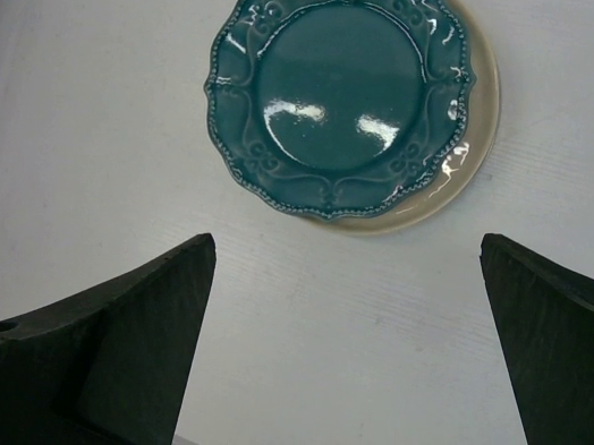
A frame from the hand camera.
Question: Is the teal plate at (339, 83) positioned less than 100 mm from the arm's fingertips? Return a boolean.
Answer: false

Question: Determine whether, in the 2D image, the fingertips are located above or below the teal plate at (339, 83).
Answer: below

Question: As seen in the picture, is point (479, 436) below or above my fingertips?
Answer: below

